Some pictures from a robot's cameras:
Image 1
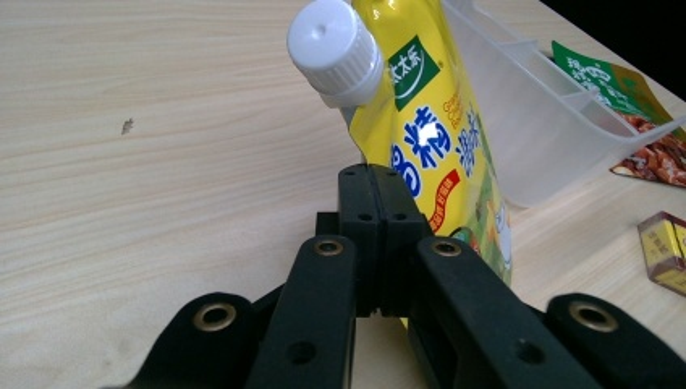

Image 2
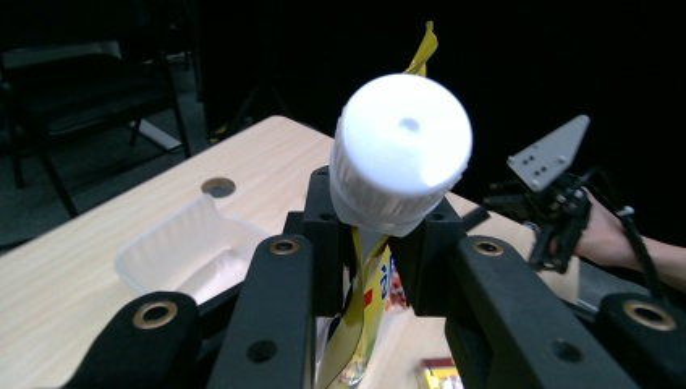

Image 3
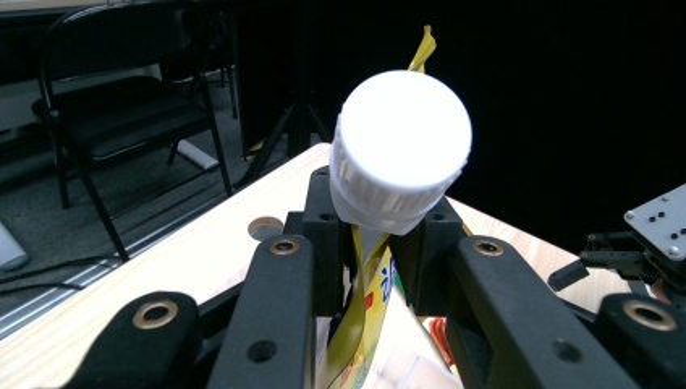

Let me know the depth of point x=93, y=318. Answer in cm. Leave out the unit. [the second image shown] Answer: 34.9
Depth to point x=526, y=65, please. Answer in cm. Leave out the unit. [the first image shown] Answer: 36.1
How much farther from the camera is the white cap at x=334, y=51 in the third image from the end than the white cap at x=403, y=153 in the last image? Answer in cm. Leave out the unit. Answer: 3.4
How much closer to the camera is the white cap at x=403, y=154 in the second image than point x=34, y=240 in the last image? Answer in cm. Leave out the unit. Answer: 109.6
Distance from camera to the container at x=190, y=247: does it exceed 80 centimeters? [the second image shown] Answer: No
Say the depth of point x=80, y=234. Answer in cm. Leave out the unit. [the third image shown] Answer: 120.3
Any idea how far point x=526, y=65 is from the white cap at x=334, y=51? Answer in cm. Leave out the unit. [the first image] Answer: 33.8
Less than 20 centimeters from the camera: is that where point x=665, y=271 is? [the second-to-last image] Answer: No
